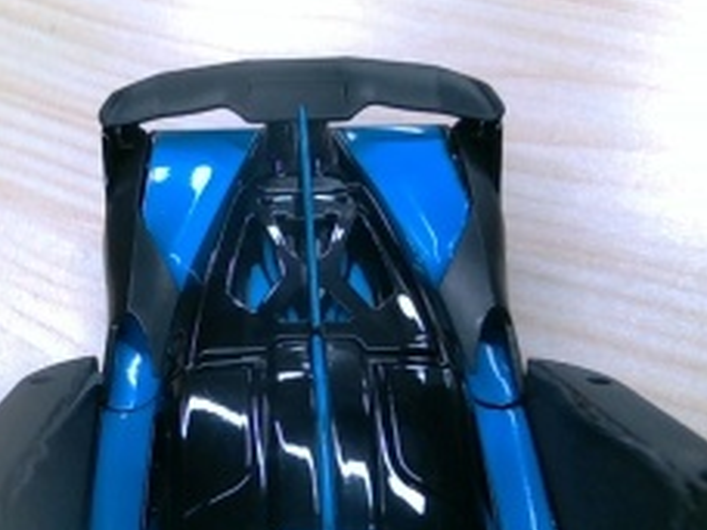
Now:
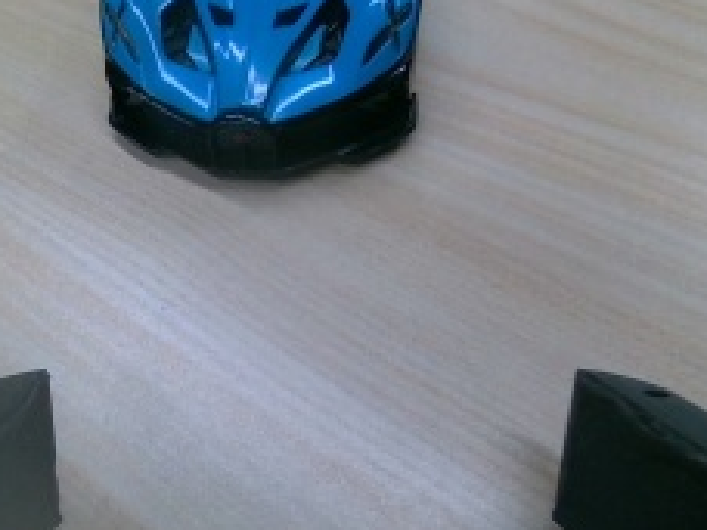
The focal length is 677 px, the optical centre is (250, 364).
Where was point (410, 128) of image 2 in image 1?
out of view
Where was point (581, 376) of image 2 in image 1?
on the gripper
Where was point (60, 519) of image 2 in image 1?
out of view
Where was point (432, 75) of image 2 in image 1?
out of view
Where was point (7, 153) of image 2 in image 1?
out of view
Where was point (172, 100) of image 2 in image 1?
out of view
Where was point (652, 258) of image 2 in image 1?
out of view
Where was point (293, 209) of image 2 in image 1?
out of view
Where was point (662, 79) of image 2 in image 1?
out of view
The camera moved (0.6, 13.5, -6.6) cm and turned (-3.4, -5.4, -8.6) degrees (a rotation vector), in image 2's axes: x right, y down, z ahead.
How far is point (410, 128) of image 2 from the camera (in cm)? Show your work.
Match in image 1: out of view, so can't triangulate
Estimated depth ≈ 14.0 cm
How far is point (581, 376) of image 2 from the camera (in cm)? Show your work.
Match in image 1: it moves with the camera, so can't triangulate
Estimated depth ≈ 8.3 cm
